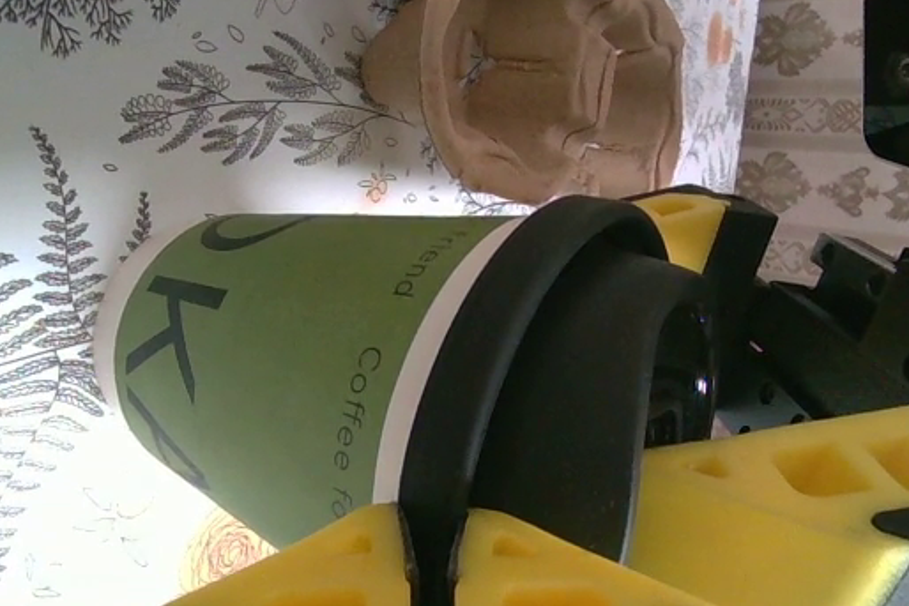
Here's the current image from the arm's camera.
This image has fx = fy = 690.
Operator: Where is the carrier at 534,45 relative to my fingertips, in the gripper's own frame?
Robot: 1.6 in right; 1.7 in up; 7.7 in forward.
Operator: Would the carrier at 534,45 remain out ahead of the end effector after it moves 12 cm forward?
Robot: Yes.
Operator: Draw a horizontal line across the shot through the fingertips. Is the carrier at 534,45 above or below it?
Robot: Above.
